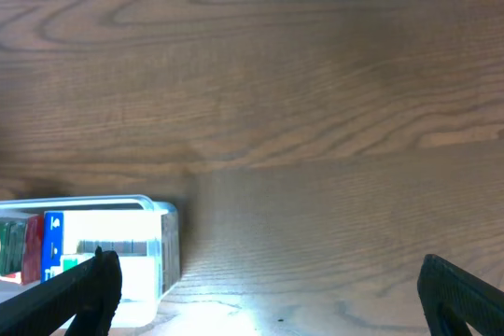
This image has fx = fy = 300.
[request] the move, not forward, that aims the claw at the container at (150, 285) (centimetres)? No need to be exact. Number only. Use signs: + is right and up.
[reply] (-13, -19)
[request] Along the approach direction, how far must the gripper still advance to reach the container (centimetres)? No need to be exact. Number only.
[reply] 18
